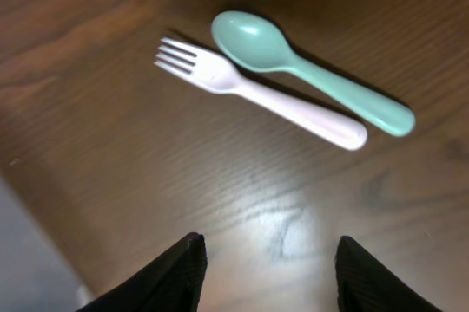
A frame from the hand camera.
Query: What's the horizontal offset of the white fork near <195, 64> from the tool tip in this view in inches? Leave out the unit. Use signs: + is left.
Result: 2.0
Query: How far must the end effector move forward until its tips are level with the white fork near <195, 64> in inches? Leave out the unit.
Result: 5.4
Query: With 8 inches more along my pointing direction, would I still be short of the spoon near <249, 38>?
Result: no
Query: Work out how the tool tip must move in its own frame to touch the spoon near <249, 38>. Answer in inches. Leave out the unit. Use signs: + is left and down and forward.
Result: [0.5, -2.5, 5.3]
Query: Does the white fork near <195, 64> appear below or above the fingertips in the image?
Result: above
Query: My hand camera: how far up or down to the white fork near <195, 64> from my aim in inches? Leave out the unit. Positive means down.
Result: -1.8
